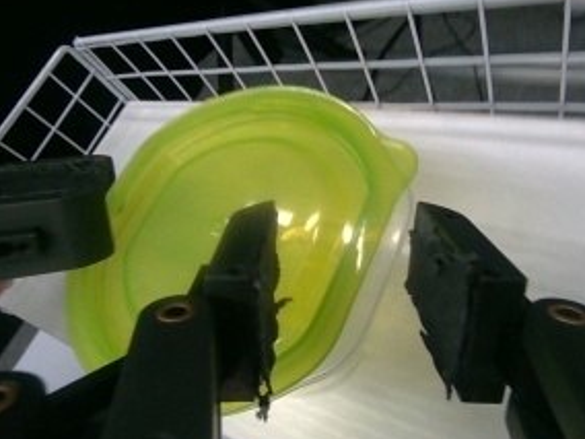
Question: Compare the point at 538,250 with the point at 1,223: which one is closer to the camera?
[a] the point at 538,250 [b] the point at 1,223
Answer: b

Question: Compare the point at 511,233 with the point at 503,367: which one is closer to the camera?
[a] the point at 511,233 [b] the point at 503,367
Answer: b

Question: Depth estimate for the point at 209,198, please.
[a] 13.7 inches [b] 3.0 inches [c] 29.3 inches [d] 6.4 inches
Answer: d

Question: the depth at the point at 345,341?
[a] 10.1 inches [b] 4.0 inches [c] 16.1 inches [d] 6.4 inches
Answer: d

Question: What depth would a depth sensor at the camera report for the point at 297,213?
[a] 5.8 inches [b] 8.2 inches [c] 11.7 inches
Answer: a

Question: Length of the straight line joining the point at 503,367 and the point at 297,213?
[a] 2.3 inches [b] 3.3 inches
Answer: b

